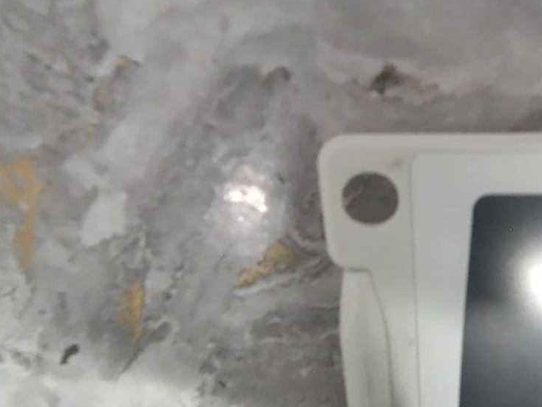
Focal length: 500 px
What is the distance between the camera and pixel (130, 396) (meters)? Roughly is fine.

0.10 m

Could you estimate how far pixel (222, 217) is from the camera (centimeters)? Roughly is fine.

7 cm

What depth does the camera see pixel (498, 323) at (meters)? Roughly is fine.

0.07 m

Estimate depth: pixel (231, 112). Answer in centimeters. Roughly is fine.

7 cm

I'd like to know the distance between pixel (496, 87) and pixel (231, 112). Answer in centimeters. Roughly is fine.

3 cm

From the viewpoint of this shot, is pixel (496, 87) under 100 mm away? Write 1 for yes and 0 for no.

1

